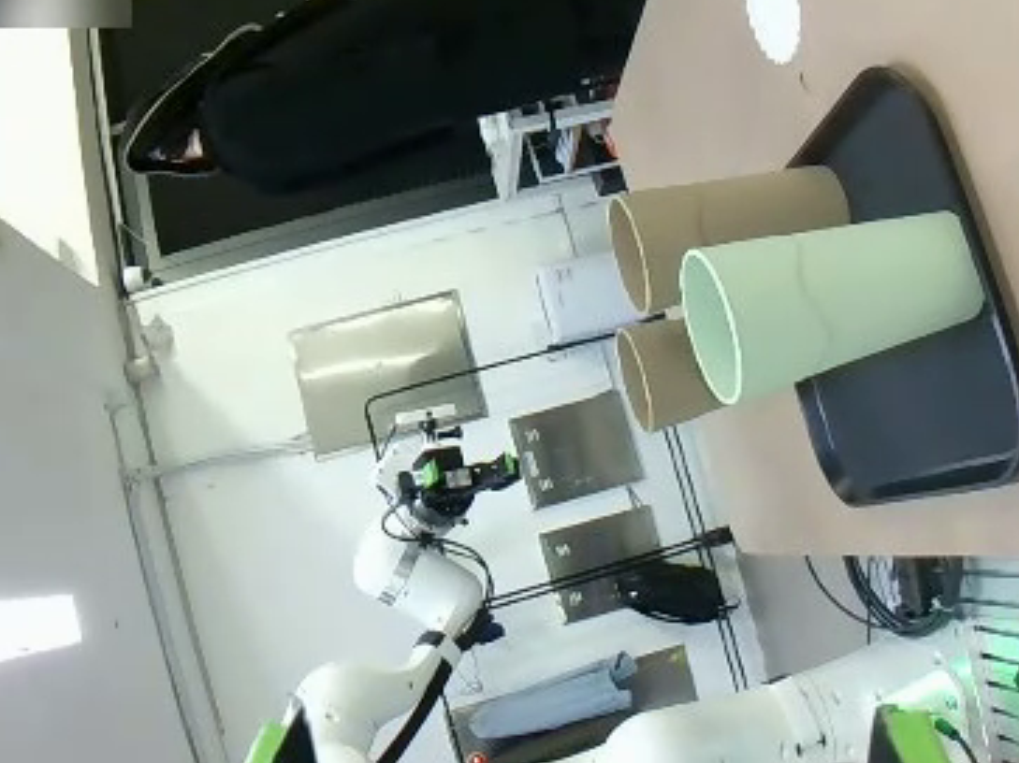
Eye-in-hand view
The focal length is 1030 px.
Which direction of camera yaw, right or left, would bring the tan cup at pixel (663, 223) closer to the middle of the image?
[a] left
[b] right
-> [b] right
Is less or more of the mint cup at pixel (787, 307) found on the photo's right half than on its left half?
[a] more
[b] less
-> [a] more
